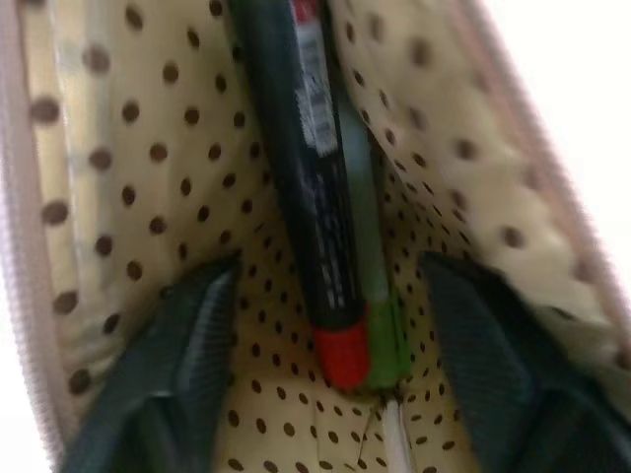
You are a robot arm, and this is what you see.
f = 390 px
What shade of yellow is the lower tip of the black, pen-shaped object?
The lower tip of the black object is not yellow; it is red.
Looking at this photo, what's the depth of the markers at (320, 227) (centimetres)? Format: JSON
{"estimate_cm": 10.1}
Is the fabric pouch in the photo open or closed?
The pouch is open, so its inside can be seen.
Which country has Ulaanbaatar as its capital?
Mongolia
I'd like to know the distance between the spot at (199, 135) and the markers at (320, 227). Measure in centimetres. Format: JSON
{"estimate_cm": 4.0}
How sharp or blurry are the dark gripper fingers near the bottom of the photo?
Blurry and out of focus
